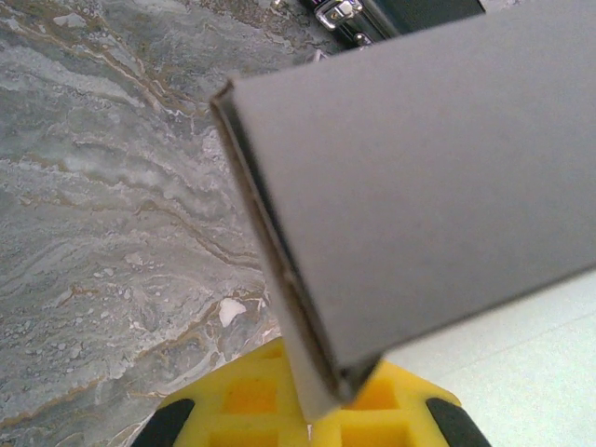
Check whether the distance from the camera to the surface at (180, 372) is below 10cm.
no

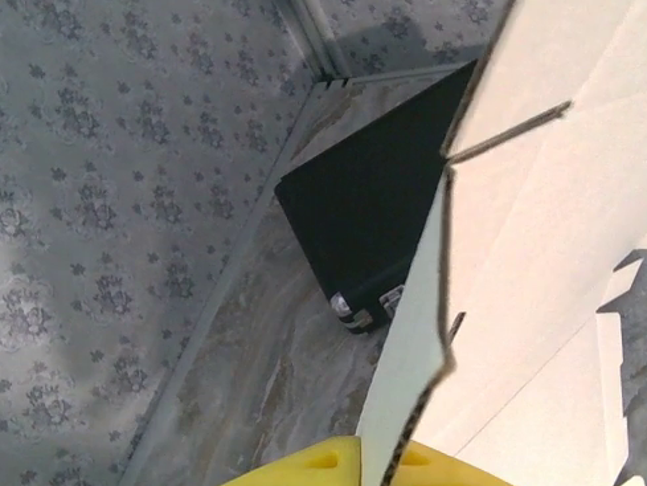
Check whether the distance from the camera to the surface at (58, 317) is below 80cm.
yes

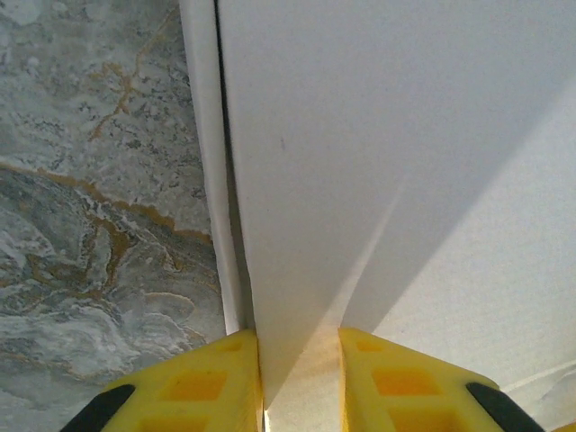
Check whether the distance from the camera to the surface at (99, 210) is below 6.1cm.
no

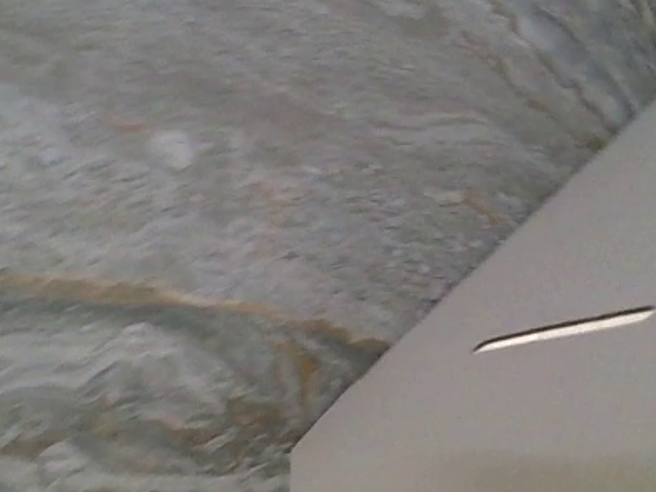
Check whether the distance from the camera to the surface at (217, 454) is below 36cm.
yes

